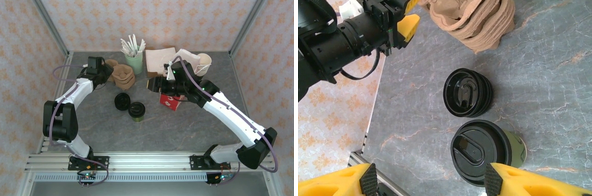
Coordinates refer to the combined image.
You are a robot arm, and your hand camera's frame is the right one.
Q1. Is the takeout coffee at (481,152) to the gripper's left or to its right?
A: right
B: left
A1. A

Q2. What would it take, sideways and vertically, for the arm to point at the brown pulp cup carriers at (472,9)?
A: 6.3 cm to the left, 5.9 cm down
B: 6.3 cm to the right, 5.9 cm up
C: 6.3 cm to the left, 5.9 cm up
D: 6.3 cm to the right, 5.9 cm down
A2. B

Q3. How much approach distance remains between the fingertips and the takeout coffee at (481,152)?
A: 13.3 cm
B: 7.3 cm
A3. A

